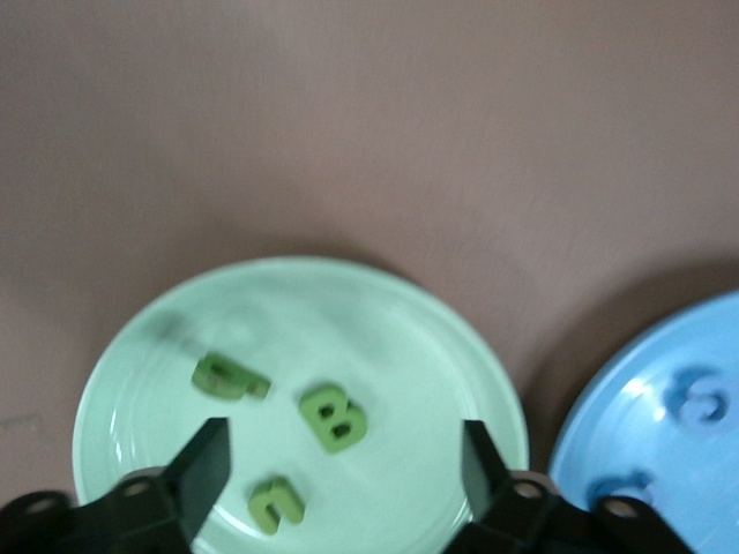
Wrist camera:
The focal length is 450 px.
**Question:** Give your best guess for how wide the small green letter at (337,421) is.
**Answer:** 2.1 centimetres

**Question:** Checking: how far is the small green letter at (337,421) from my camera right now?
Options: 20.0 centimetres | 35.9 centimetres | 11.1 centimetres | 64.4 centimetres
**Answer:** 20.0 centimetres

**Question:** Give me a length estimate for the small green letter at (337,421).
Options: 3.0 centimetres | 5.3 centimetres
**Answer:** 3.0 centimetres

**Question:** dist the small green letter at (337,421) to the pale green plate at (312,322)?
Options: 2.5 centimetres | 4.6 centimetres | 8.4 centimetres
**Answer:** 4.6 centimetres

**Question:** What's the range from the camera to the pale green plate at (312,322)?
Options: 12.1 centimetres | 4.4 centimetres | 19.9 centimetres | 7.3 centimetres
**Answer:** 19.9 centimetres

